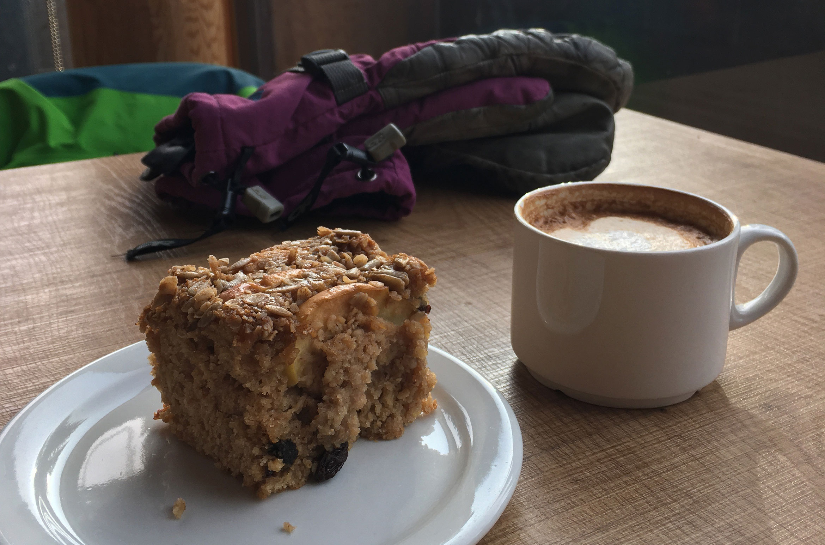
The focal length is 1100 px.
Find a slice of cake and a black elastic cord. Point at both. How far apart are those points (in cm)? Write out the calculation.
Slice of cake: pixel (292, 356), depth: about 34.6 cm
Black elastic cord: pixel (219, 219), depth: about 52.8 cm
Offset in the image plane: about 7.6 cm
Depth offset = 52.8 - 34.6 = 18.2 cm
Straight-line distance = sqrt(offset in the image plane^2 + depth offset^2) = sqrt(7.6^2 + 18.2^2) = 19.7 cm
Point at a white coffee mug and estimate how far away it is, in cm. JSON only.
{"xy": [632, 301], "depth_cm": 36.8}
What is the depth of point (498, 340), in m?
0.431
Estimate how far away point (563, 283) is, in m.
0.376
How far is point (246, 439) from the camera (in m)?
0.355
